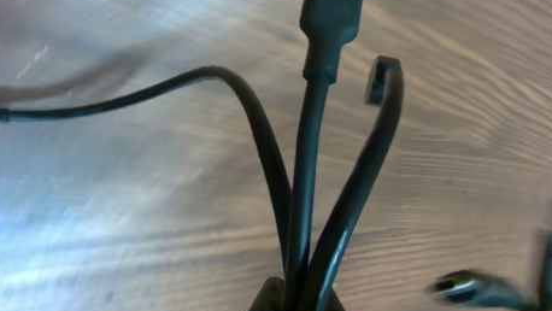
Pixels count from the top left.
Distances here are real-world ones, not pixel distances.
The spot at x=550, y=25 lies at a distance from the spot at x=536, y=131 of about 11.4 centimetres.
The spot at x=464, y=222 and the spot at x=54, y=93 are 38.0 centimetres apart.
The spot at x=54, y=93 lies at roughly 19.1 centimetres from the camera.
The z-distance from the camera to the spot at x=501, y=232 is 44.5 centimetres.
